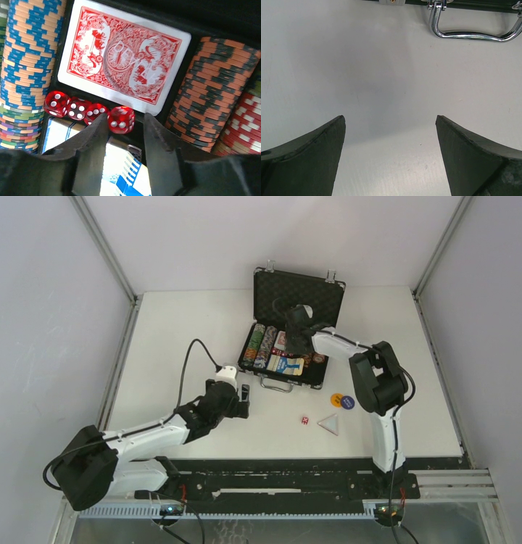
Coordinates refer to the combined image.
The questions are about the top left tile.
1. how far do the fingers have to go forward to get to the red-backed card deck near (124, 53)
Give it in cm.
2.8 cm
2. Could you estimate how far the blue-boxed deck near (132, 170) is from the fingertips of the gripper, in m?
0.047 m
